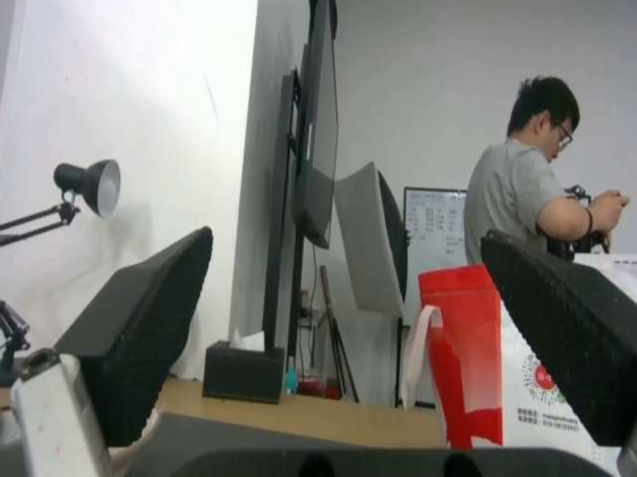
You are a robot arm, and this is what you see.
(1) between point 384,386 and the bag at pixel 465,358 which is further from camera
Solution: point 384,386
